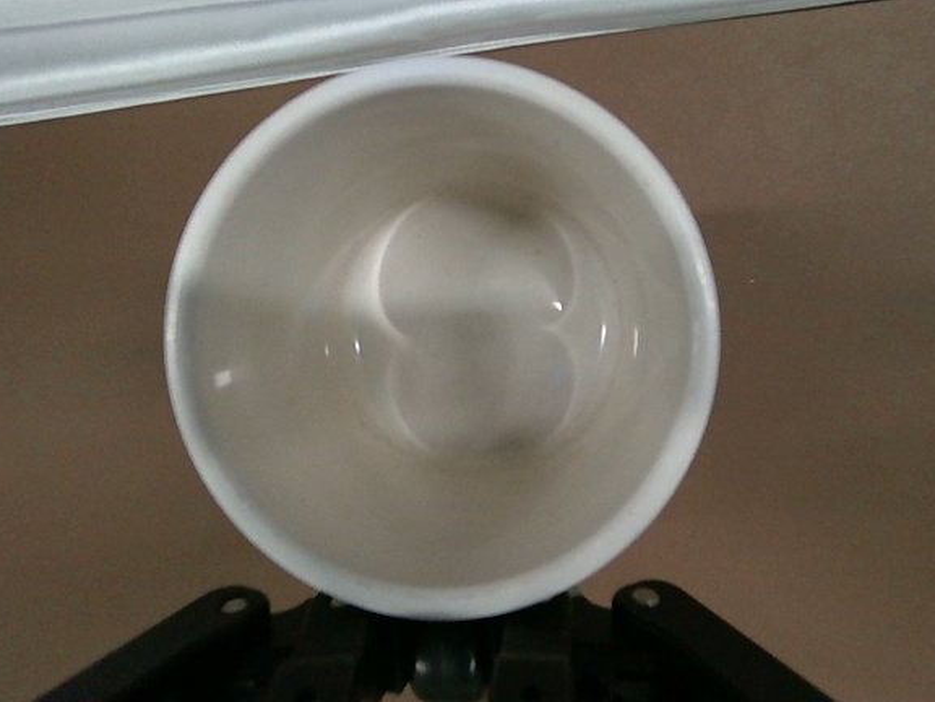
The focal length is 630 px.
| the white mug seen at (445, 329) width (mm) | 101 |
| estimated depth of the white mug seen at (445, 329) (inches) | 7.8 |
